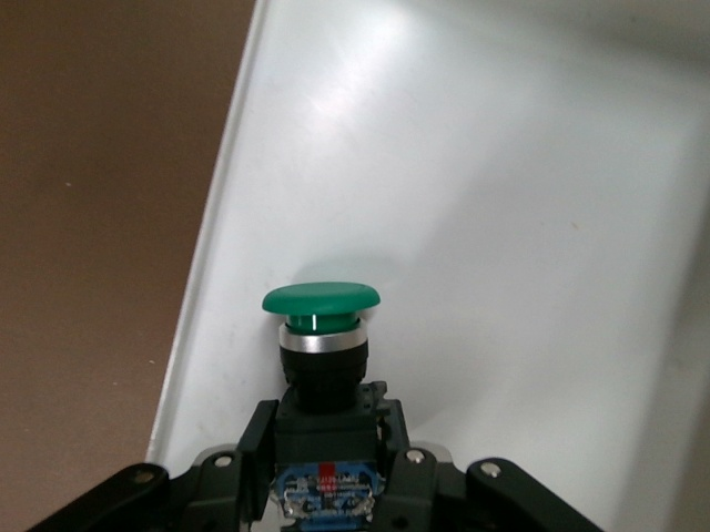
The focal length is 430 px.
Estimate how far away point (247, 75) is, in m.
0.159
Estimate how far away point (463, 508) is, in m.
0.105
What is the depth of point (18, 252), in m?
0.234
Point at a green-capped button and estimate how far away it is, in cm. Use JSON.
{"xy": [316, 307], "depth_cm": 13.1}
